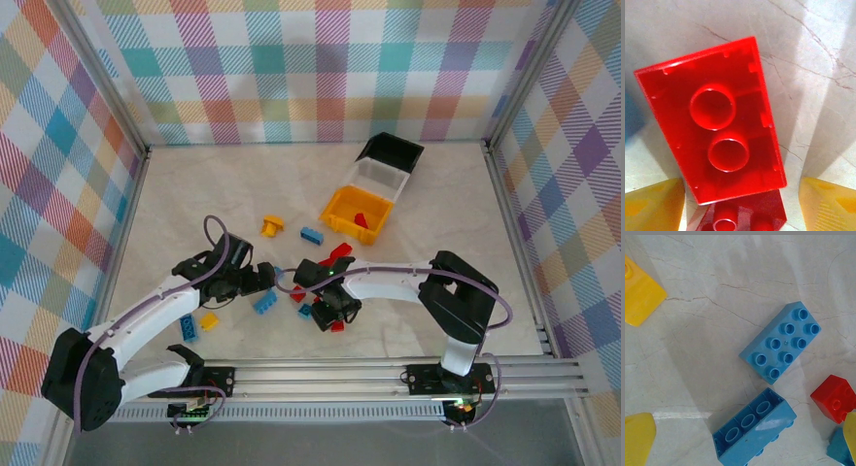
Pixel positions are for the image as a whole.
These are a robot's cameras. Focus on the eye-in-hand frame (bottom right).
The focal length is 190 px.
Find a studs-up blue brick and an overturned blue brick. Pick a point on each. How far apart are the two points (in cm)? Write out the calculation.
Studs-up blue brick: at (782, 342), depth ≈ 14.8 cm
Overturned blue brick: at (754, 432), depth ≈ 13.5 cm
Offset across the image ≈ 6.9 cm
Depth offset = 14.8 - 13.5 = 1.3 cm
Straight-line distance = √(offset across the image² + depth offset²) = √(6.9² + 1.3²) = 7.0 cm
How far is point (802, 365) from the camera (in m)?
0.178
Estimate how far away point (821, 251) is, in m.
0.169
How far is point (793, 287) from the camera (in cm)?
16.5
